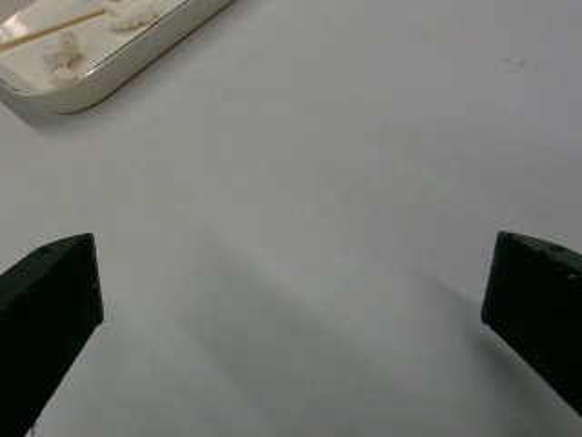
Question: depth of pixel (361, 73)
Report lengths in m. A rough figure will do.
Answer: Its depth is about 0.17 metres.

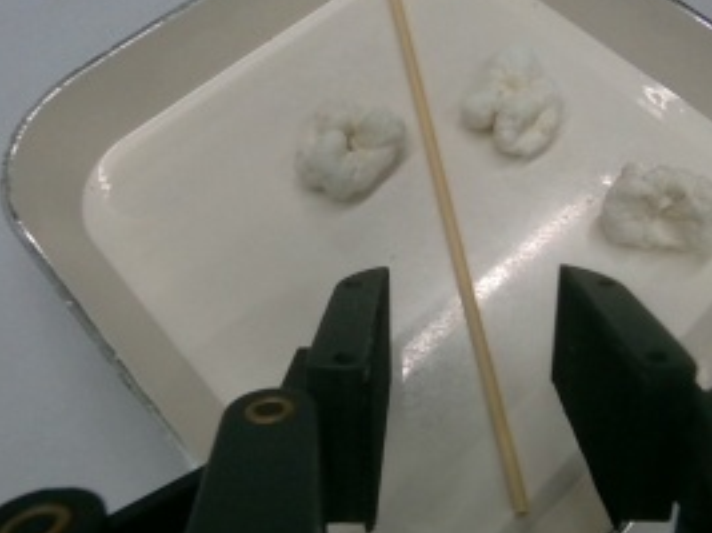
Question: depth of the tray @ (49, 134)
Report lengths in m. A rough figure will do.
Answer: Its depth is about 0.14 metres.

